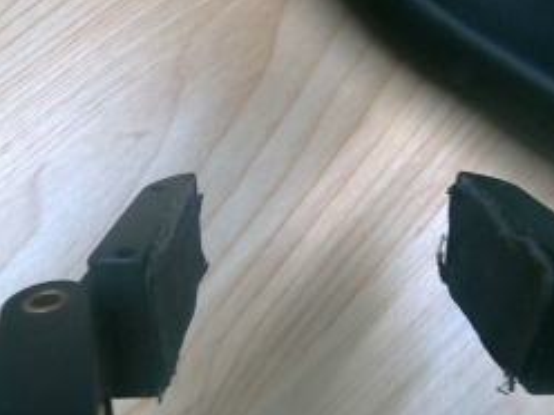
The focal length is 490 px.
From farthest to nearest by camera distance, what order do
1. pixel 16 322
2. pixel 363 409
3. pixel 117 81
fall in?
pixel 117 81
pixel 363 409
pixel 16 322

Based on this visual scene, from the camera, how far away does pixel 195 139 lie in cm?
13.7

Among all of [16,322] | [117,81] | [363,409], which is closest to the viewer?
[16,322]

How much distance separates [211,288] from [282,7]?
0.085 meters

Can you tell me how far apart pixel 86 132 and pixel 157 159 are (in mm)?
22

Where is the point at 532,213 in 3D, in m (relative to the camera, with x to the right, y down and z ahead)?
(0.046, 0.001, 0.085)

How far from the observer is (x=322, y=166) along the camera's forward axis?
13.5 cm

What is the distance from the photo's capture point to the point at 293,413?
0.394 feet

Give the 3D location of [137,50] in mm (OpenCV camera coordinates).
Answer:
(-40, -45, 143)

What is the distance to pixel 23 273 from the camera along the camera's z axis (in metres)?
0.128

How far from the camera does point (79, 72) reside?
0.141 meters

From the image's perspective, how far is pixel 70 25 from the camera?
14.5 cm

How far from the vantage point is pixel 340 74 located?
14.1 cm

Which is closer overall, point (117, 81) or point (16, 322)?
point (16, 322)

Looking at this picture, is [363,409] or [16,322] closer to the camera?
[16,322]

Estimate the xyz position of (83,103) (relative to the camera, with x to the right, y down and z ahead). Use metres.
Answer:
(-0.054, -0.029, 0.139)

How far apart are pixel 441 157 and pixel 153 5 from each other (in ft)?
0.312

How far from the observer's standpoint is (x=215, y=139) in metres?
0.137

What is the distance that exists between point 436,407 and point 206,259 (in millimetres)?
70

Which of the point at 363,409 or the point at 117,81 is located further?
the point at 117,81

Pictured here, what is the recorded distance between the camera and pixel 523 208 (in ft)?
0.284

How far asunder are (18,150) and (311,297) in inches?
3.53

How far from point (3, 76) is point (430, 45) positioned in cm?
11.9
